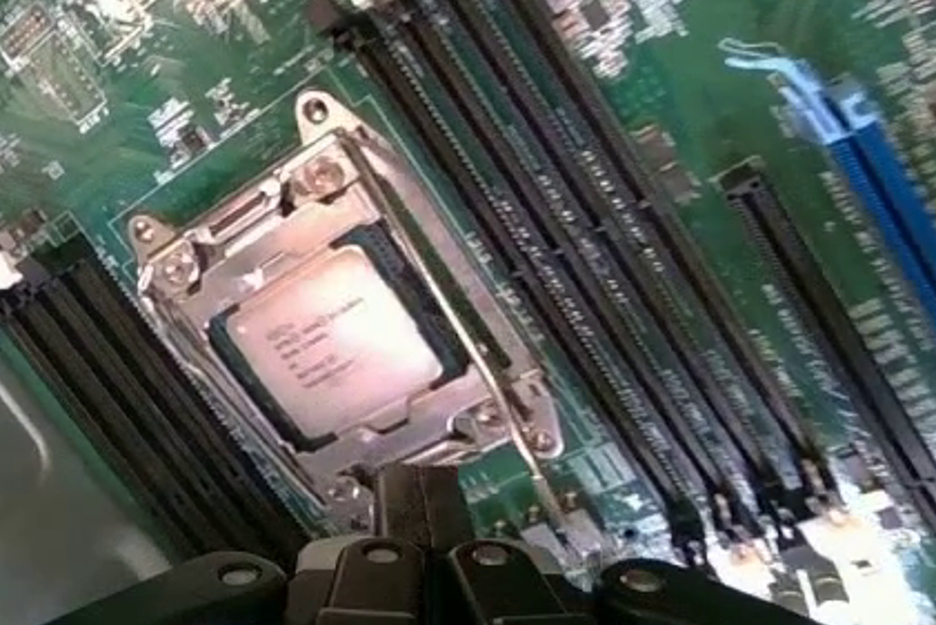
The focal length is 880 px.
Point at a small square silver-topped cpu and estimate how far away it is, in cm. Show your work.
Location: (330, 339)
Endpoints: (287, 279), (381, 414)
Size in pixels = √((381 − 287)² + (414 − 279)²) = 165 px
Actual size ≈ 4.0 cm
Distance from the camera = focal length × actual size ÷ size in pixels = 880 × 4.0 ÷ 165 = 21.3 cm
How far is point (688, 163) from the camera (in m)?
0.180
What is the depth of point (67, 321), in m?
0.231
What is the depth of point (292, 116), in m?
0.199
